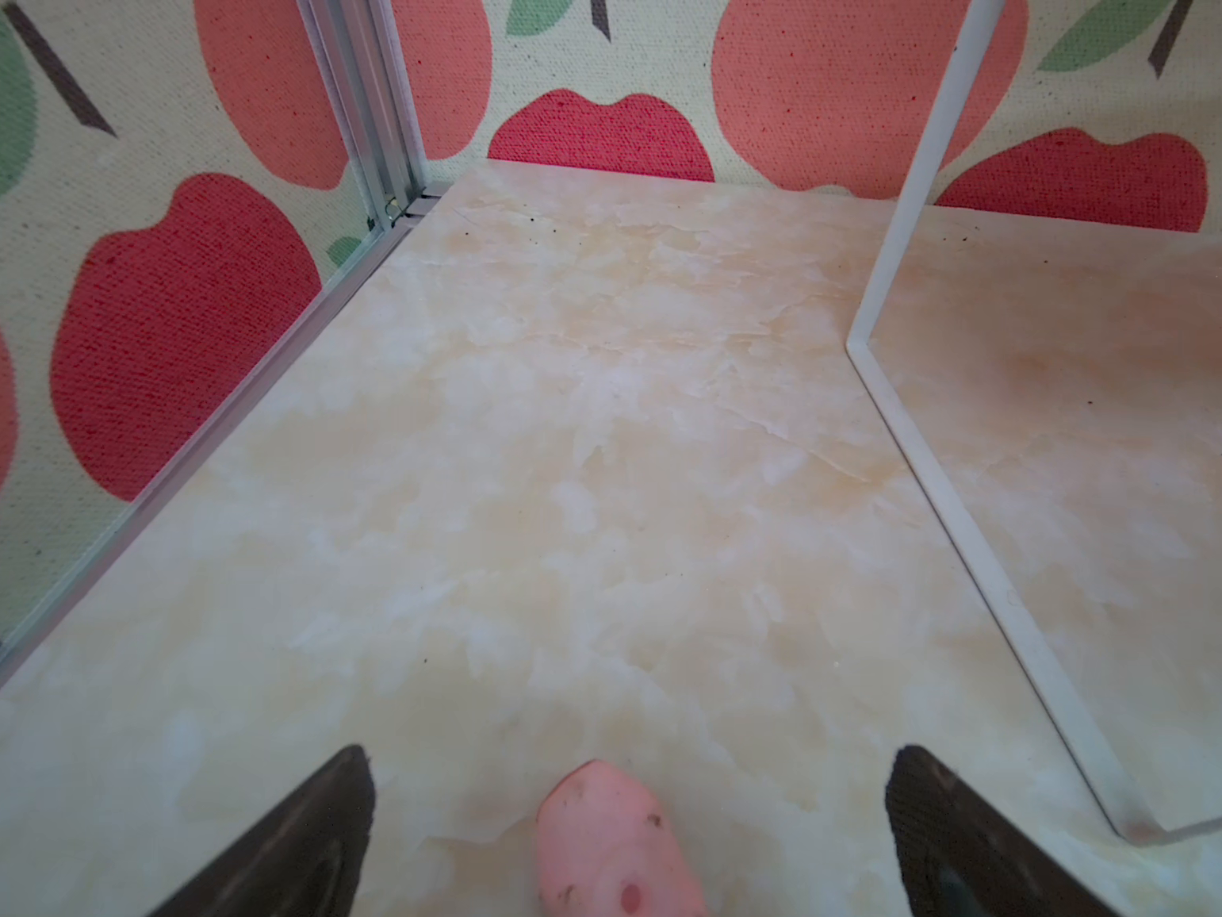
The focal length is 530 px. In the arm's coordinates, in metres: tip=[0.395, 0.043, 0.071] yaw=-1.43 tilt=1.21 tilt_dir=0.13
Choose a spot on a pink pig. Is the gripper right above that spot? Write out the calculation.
Pink pig: at (616, 865)
Going straight down, the gripper lands at: (631, 816)
Error right in the image ≈ -0.003 m
Error up in the image ≈ -0.009 m
Image right, in the arm's axes = (cos(yaw), sin(yaw)) = (cos(-1.43), sin(-1.43)) = (0.140, -0.990)
Image up, in the arm's axes = (-sin(yaw), cos(yaw)) = (0.990, 0.140)
Move = error right * image right + error up * image up = -0.003 * (0.140, -0.990) + (-0.009) * (0.990, 0.140) = (-0.009, 0.002) m
New position = tip + move = (0.395, 0.043) + (-0.009, 0.002) = (0.386, 0.045) m
Length of the move = sqrt((-0.009)^2 + 0.002^2) = 0.009 m
Lined up (within 0.02 m)? 0.009 < 0.02, so yes
